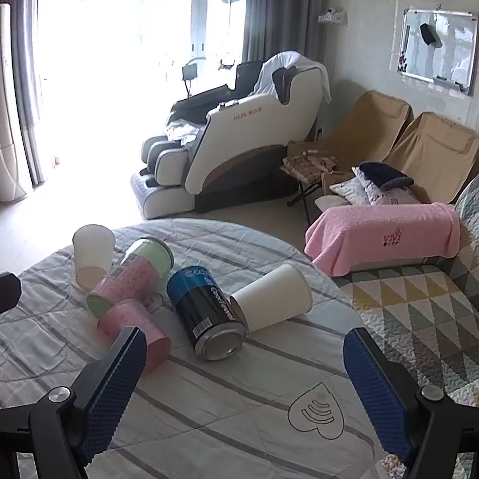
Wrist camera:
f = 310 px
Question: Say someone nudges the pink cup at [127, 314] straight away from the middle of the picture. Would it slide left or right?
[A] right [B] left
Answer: B

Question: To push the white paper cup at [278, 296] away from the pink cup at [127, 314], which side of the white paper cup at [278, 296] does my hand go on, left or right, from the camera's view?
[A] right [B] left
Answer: B

